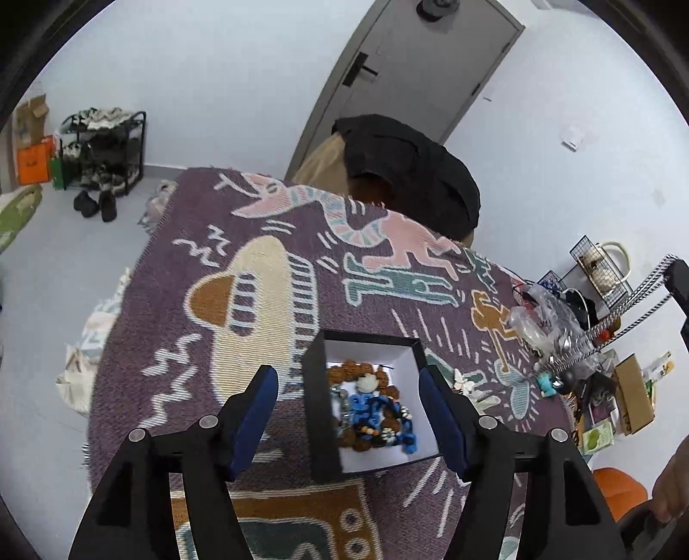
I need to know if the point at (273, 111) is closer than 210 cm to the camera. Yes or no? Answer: yes
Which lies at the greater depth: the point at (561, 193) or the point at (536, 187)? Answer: point at (536, 187)
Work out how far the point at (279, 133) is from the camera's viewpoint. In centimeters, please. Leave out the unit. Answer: 133
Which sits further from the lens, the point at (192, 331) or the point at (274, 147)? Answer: point at (274, 147)
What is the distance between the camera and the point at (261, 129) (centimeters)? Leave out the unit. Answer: 128
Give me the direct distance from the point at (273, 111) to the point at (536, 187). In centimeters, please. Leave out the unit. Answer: 145
